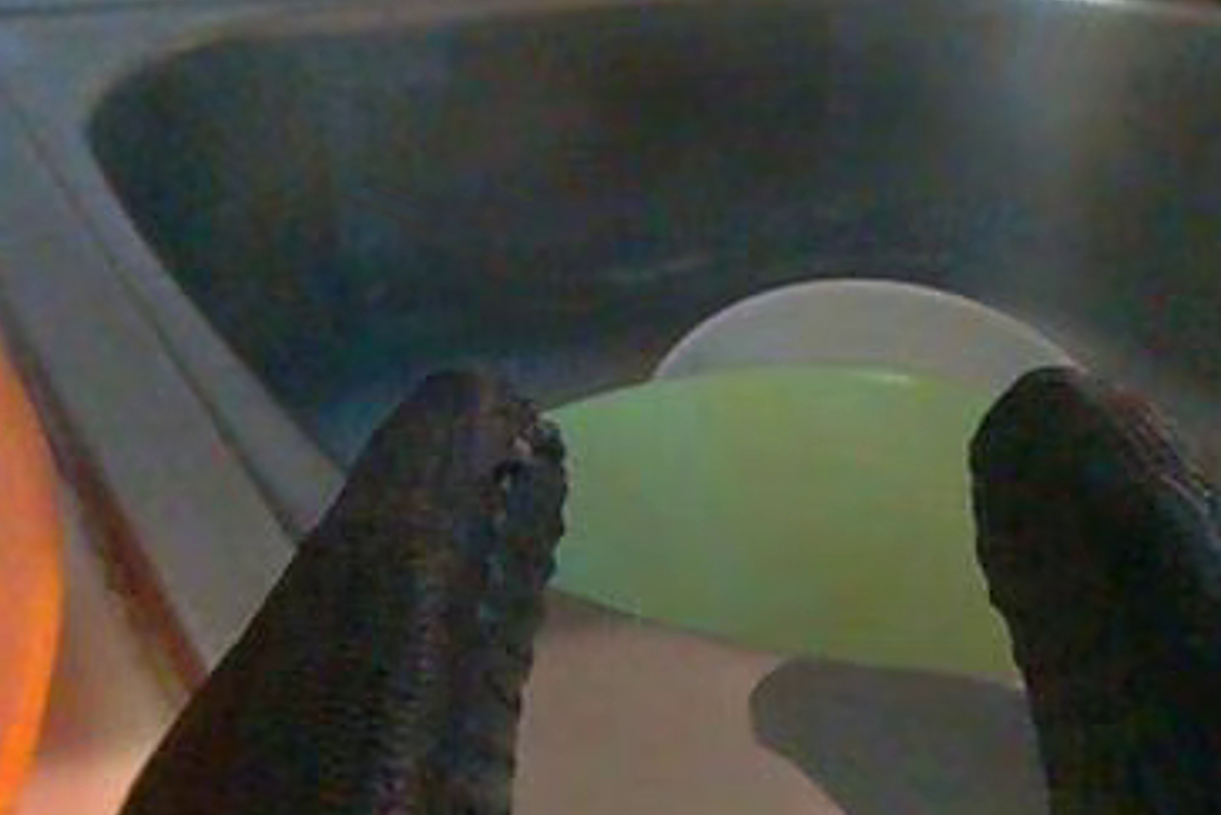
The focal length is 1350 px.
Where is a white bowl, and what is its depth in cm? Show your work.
Position in the image: (816, 323)
Opposite edges: (701, 325), (1053, 342)
Size in the image = √((1053 − 701)² + (342 − 325)²) = 352 px
Real size ≈ 12.4 cm
Depth = focal length × real size ÷ size in the image = 1350 × 12.4 ÷ 352 = 47.6 cm
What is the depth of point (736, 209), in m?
0.57
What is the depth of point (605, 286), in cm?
54.7
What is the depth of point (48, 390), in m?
0.22
